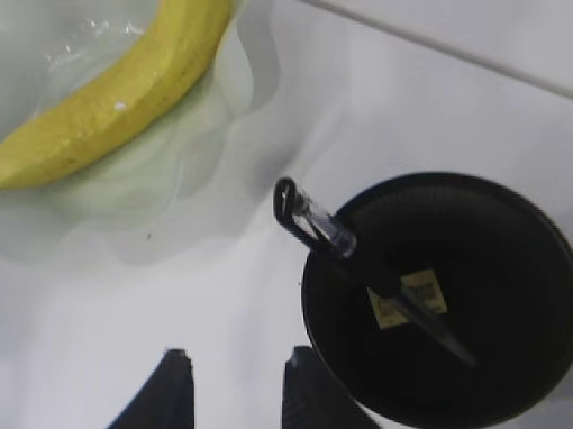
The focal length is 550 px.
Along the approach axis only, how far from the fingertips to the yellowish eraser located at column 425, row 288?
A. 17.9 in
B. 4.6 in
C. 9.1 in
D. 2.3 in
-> B
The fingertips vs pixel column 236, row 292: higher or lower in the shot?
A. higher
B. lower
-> B
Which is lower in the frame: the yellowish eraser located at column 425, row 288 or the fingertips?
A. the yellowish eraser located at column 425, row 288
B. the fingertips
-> B
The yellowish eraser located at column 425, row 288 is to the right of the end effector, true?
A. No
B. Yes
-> B
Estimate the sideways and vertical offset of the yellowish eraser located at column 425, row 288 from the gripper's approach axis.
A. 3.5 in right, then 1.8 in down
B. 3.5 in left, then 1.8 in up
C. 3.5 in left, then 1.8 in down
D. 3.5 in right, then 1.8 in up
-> A
